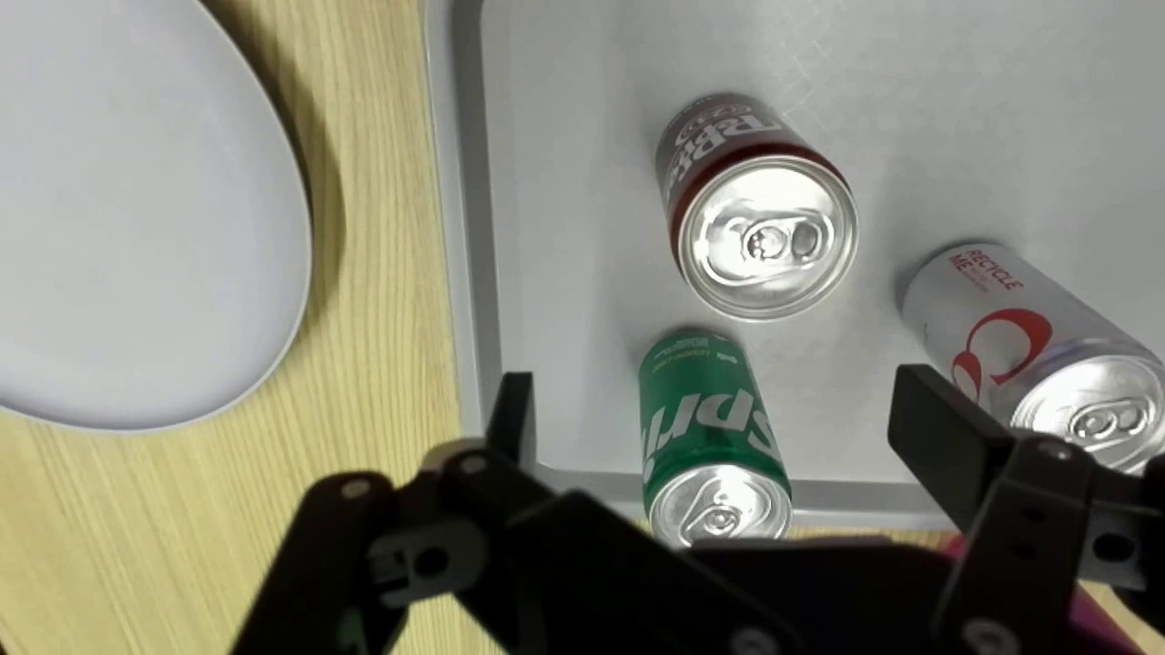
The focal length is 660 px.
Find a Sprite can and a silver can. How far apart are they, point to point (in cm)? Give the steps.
Sprite can: pixel (714, 441), depth: about 25.0 cm
Silver can: pixel (1028, 336), depth: about 23.5 cm
Gap in the image plane: about 11.5 cm
Depth gap = 25.0 - 23.5 = 1.5 cm
Total distance = sqrt(gap in the image plane^2 + depth gap^2) = sqrt(11.5^2 + 1.5^2) = 11.6 cm
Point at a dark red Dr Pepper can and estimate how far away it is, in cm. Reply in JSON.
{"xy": [755, 205], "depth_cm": 20.2}
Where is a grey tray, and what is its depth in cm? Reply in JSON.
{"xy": [582, 182], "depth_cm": 30.1}
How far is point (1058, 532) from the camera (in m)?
0.085
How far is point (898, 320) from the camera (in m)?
0.326
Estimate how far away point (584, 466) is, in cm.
37.6
